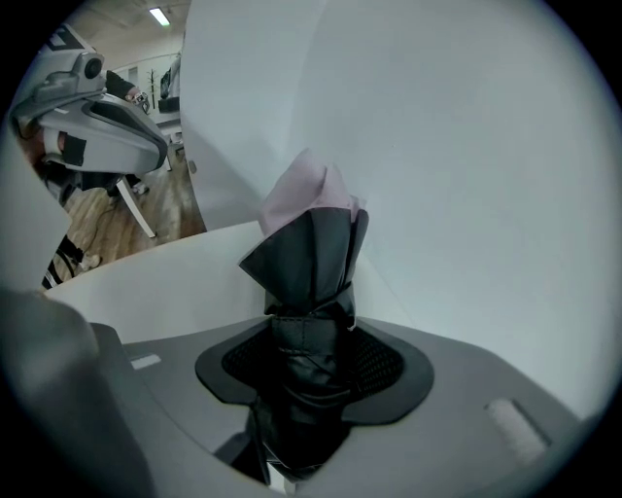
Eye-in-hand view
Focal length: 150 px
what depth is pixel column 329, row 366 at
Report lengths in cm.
8.3 cm or so.
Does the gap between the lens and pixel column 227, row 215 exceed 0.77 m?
No
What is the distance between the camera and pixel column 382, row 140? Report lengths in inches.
I'd estimate 4.8 in.
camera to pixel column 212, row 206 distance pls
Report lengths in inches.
12.0 in from the camera.
